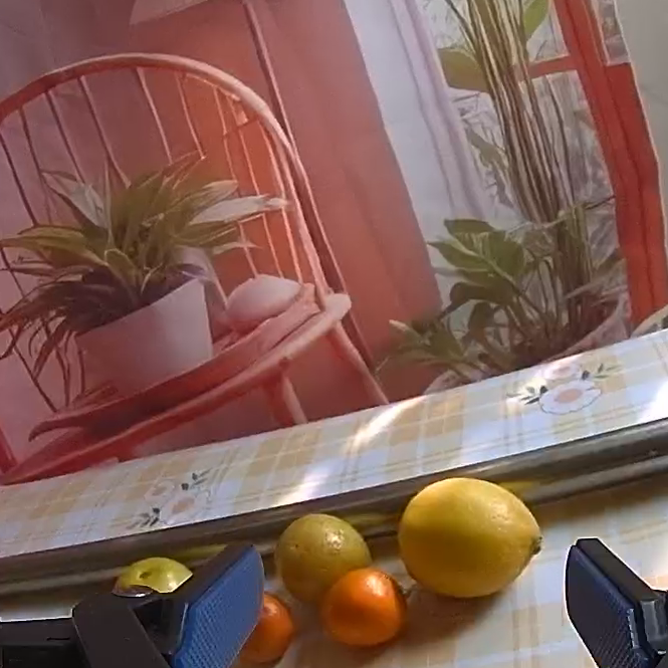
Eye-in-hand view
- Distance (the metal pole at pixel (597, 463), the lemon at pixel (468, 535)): 3in
